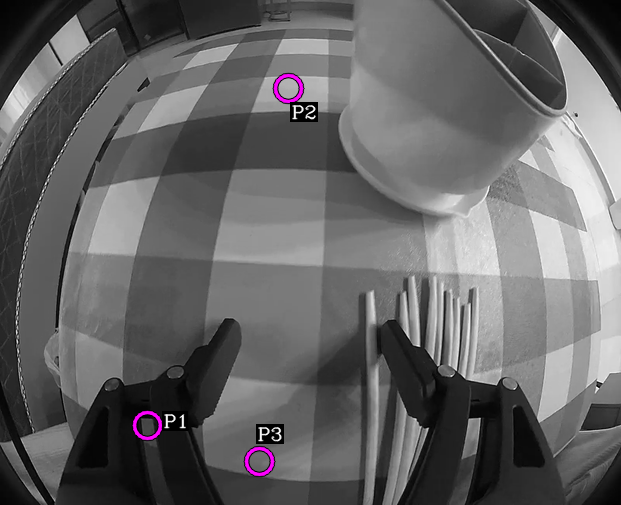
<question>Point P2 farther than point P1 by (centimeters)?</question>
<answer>8.5 cm</answer>
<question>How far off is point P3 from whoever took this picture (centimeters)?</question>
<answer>10.1 cm</answer>
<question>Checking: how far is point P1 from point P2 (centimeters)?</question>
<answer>30.0 cm</answer>
